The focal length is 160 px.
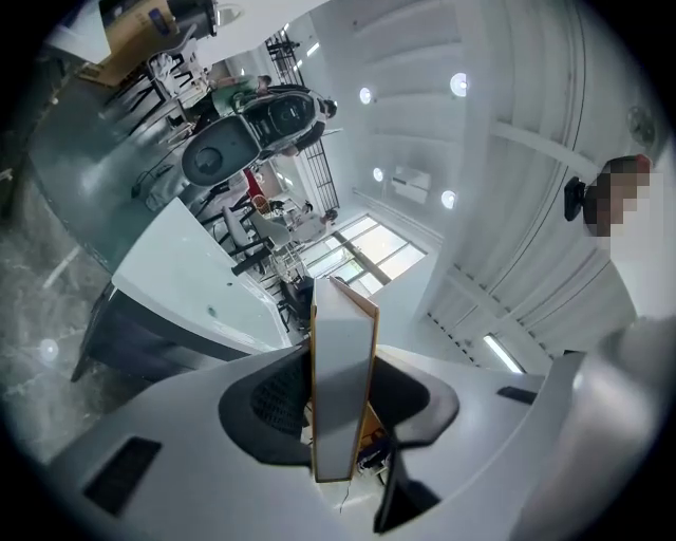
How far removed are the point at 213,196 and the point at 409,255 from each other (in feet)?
18.29

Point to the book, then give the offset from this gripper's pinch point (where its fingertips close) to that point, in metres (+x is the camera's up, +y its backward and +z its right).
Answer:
(342,388), offset (-0.024, 0.022, -0.004)

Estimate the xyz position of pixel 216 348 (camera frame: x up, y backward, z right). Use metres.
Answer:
(-0.221, -0.351, -0.328)

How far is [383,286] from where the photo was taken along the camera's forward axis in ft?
15.71

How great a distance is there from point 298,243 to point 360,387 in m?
2.67

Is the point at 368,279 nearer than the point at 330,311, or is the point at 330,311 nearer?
the point at 330,311

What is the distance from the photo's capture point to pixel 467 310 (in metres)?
2.66

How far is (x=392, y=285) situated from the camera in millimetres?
4734

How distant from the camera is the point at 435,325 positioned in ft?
12.80

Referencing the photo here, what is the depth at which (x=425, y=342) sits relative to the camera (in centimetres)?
372.7

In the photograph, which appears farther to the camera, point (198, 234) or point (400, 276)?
point (400, 276)

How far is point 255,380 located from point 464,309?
3.87 meters

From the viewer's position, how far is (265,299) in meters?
0.83

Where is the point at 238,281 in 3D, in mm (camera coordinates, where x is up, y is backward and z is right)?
(-61, -636, -427)

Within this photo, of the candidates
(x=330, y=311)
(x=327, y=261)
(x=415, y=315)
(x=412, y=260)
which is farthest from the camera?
(x=327, y=261)

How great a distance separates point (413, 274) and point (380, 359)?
5255 millimetres

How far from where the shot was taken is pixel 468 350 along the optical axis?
3128 millimetres

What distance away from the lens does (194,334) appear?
0.29 meters
